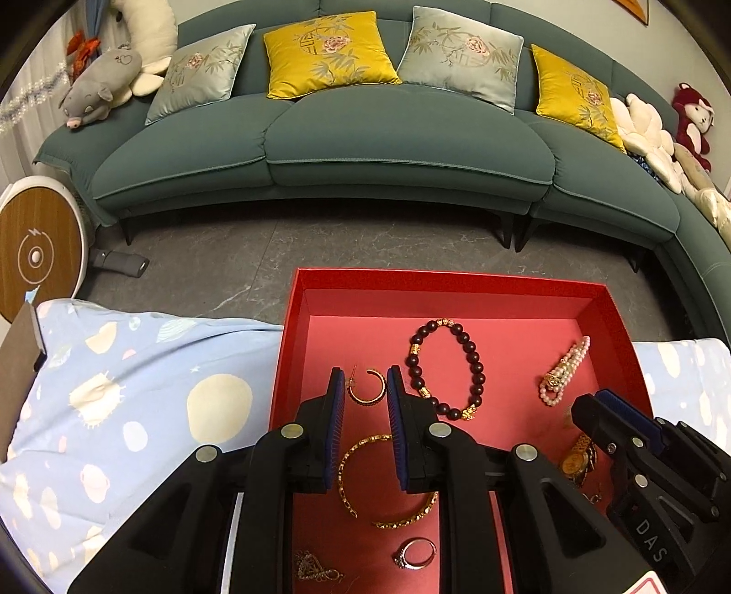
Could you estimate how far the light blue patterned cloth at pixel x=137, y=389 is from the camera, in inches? 6.3 inches.
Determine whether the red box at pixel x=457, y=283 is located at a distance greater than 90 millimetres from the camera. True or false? True.
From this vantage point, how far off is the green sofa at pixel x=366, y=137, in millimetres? 528 millimetres.
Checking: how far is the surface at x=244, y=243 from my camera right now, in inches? 32.5 inches.
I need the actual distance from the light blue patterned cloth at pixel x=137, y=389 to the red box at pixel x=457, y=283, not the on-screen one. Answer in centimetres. 24.9 centimetres.
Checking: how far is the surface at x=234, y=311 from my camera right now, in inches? 26.6 inches.
